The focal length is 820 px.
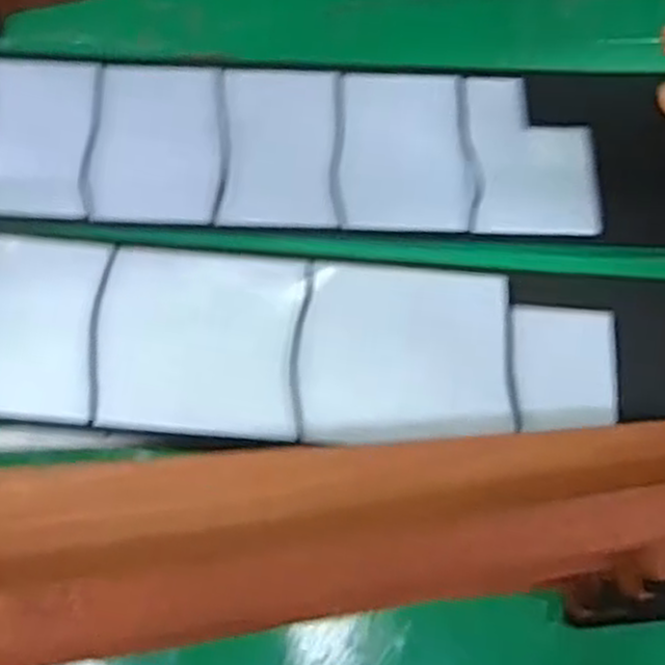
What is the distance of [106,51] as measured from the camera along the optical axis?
1.405ft

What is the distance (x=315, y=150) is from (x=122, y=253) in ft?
0.377

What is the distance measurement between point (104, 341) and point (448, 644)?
0.219 m

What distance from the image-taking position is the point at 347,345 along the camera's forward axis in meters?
0.409

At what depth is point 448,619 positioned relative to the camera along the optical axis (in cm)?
41.9

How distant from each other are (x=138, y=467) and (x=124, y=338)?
0.115 m

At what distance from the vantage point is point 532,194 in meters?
0.440

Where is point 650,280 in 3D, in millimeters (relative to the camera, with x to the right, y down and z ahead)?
(152, -28, 438)

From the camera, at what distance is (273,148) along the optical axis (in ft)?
1.406

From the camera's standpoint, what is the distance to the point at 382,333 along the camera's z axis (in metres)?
0.414

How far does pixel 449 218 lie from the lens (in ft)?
1.416

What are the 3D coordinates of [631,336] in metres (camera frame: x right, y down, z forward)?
(0.140, 0.000, 0.431)

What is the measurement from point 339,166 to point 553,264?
4.62 inches

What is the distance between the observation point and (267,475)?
29.3 centimetres

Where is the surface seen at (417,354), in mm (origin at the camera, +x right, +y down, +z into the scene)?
(38, 9, 414)

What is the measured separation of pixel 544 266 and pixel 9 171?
27.8 cm

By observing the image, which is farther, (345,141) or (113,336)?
(345,141)

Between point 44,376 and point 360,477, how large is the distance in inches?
6.91

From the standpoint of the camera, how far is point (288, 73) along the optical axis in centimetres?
44.2
